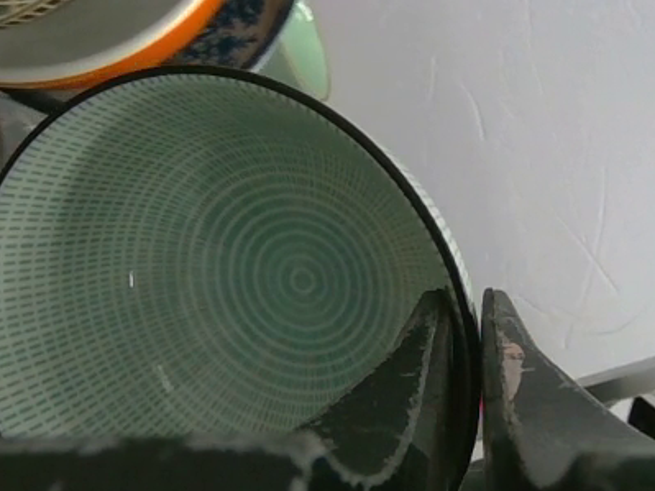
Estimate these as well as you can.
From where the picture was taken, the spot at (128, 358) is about 19.0 centimeters away.
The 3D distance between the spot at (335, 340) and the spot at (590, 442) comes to 11.4 centimeters.
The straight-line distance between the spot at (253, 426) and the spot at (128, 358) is 3.5 centimeters.
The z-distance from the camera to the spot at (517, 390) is 9.1 centimeters.
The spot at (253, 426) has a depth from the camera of 19.0 centimeters.
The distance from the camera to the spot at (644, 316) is 68.4 centimeters.
